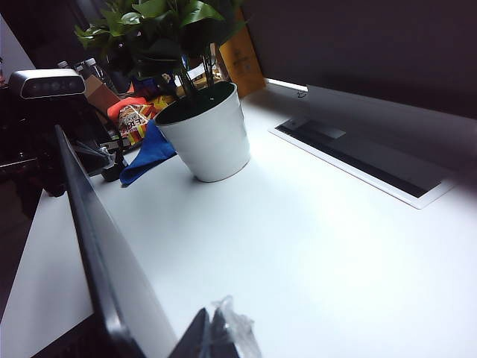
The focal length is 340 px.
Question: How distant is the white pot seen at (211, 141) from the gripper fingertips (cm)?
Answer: 42.3 cm

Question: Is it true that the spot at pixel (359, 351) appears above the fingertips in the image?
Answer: no

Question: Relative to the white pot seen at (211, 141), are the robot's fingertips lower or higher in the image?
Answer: lower

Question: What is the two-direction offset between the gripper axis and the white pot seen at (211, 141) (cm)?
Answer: 4.7 cm left / 13.6 cm down

